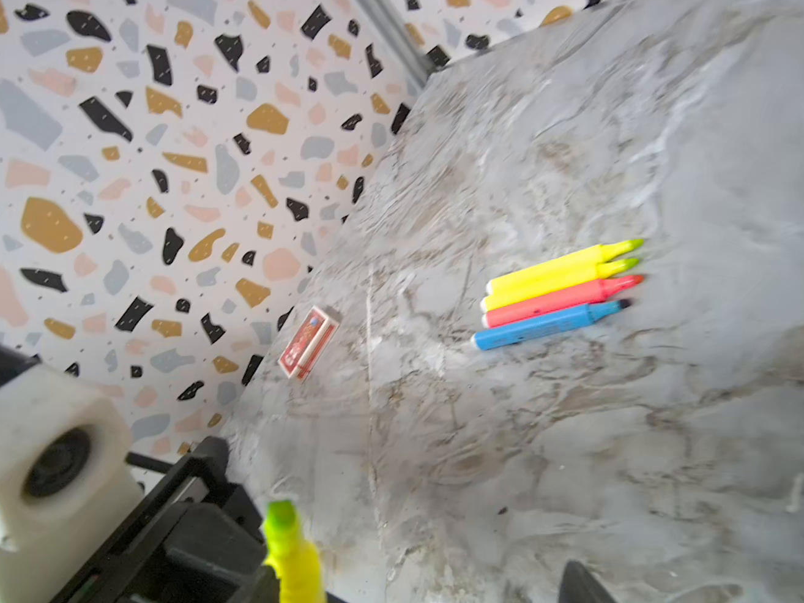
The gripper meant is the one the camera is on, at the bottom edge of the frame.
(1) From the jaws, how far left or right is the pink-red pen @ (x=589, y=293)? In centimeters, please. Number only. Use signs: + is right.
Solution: 12.3
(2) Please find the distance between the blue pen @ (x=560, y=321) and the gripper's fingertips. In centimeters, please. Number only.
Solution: 23.8
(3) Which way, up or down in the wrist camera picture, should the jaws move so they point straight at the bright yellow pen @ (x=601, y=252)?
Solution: up
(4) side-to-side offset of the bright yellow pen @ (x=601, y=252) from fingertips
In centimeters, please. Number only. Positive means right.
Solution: 13.6
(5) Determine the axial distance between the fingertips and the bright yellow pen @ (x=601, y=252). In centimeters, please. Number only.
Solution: 23.3
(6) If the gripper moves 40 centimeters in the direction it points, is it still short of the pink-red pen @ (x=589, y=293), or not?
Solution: No
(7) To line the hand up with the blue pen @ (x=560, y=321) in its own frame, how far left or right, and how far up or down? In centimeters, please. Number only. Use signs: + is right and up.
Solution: [10.5, -2.9]
